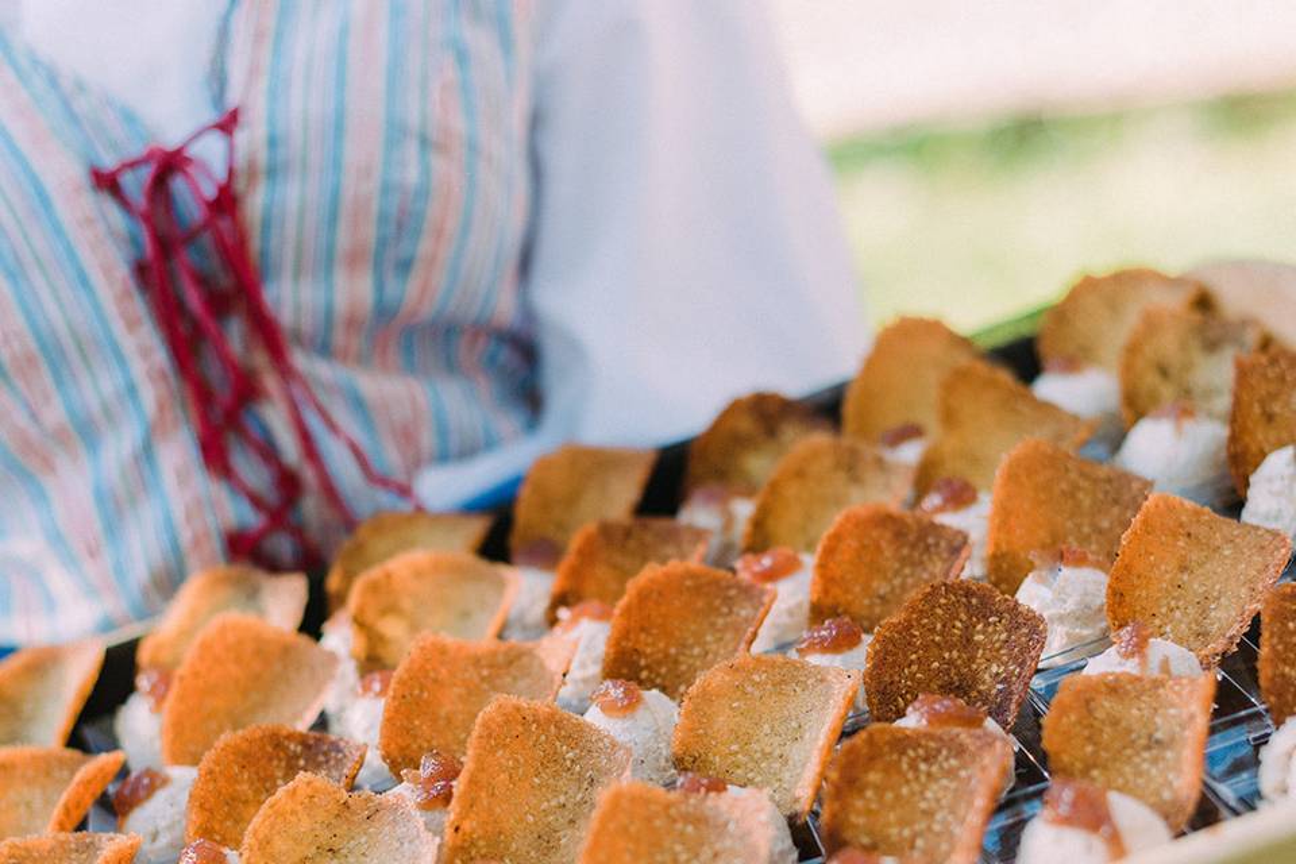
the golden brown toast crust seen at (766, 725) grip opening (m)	0.048
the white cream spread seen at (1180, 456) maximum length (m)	0.041
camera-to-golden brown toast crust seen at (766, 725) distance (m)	0.641
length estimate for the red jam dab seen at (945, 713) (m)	0.023
